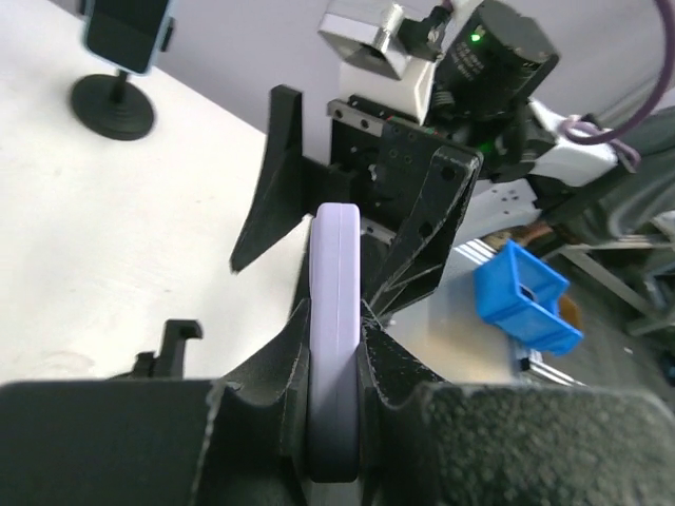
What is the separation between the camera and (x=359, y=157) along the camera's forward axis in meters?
0.286

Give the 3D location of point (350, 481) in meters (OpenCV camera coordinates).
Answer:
(0.002, 0.049, 0.091)

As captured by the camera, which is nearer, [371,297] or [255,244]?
[371,297]

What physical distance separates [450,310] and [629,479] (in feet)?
2.751

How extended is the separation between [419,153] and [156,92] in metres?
0.574

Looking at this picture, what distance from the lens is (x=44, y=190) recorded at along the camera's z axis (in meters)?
0.485

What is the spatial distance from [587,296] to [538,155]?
11.382 feet

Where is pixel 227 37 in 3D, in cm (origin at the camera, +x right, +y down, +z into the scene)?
(-19.0, -37.3, 68.9)

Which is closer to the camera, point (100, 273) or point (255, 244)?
point (255, 244)

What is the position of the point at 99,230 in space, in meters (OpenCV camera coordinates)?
(-0.293, -0.036, 0.500)

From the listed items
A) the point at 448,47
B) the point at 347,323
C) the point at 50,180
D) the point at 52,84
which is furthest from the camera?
the point at 52,84

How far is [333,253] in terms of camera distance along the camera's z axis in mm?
109

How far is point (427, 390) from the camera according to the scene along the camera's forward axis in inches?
1.41

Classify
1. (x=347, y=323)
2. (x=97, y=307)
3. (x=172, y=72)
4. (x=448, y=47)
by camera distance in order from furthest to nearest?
1. (x=172, y=72)
2. (x=97, y=307)
3. (x=448, y=47)
4. (x=347, y=323)

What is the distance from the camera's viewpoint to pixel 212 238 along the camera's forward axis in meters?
0.589

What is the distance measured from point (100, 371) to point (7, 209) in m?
0.209

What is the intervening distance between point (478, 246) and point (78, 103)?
84.8cm

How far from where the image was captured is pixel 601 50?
646mm

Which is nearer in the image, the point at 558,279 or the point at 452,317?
the point at 452,317

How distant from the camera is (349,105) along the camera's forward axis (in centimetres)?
26.5

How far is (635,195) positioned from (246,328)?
1773 millimetres

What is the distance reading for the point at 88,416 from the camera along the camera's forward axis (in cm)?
3.3

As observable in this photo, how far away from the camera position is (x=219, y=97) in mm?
774
